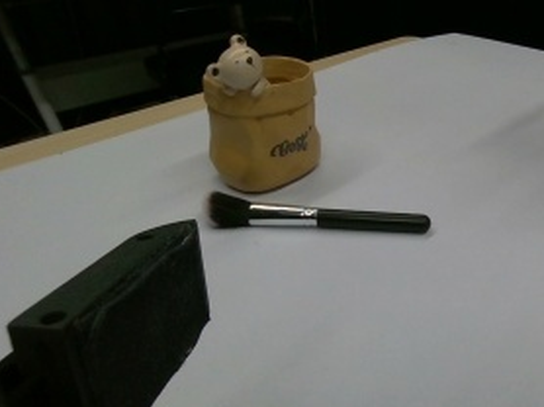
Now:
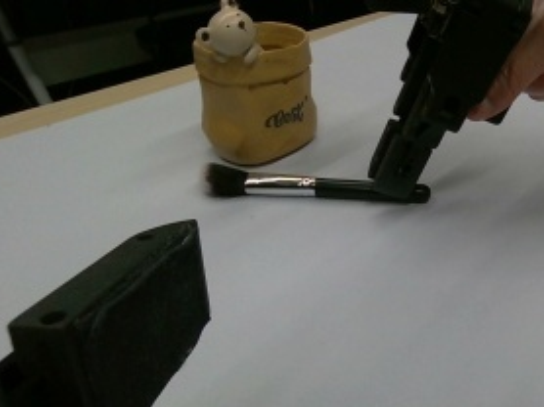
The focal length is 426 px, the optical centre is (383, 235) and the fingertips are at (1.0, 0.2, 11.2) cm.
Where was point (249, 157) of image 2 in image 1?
[254, 184]
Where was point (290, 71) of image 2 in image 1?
[295, 103]
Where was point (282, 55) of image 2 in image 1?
[288, 88]
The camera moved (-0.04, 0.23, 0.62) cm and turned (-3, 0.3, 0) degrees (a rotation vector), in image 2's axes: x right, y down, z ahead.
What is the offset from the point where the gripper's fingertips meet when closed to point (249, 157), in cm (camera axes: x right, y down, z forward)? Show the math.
In image 1: (254, 184)
Lens distortion: small
Without the rotation = (254, 184) rotated by (3, -0.3, 0) degrees = (251, 161)
Disparity in y = 161 - 157 = 4 px, too small to triangulate
Estimated depth ≈ 29.8 cm
Right of the camera = (x - centre x) × depth / focal length = (249 - 383) × 29.8 / 426 = -9.4 cm
Down from the camera = (y - centre y) × depth / focal length = (157 - 235) × 29.8 / 426 = -5.5 cm
Offset = (right, down, depth) - fingertips = (-9.4, -5.5, 29.8) - (1.0, 0.2, 11.2) = (-10.4, -5.7, 18.6) cm
Between the fingers? no
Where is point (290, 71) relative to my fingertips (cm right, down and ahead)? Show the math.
In image 1: (295, 103)
Lens distortion: small
Without the rotation = (295, 103) rotated by (3, -0.3, 0) degrees = (291, 78)
Disparity in y = 78 - 71 = 7 px, too small to triangulate
Estimated depth ≈ 28.3 cm
Right of the camera = (x - centre x) × depth / focal length = (290 - 383) × 28.3 / 426 = -6.2 cm
Down from the camera = (y - centre y) × depth / focal length = (71 - 235) × 28.3 / 426 = -10.9 cm
Offset = (right, down, depth) - fingertips = (-6.2, -10.9, 28.3) - (1.0, 0.2, 11.2) = (-7.2, -11.1, 17.1) cm
Between the fingers? no
